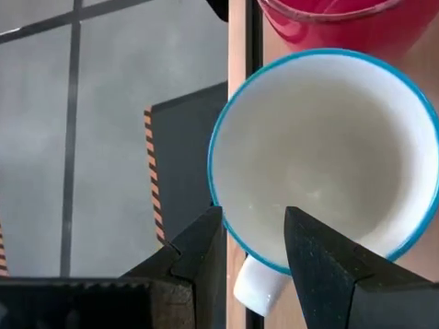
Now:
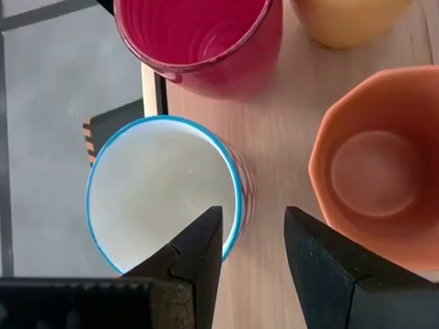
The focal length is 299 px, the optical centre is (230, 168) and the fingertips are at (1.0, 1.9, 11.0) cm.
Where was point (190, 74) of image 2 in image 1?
[328, 28]
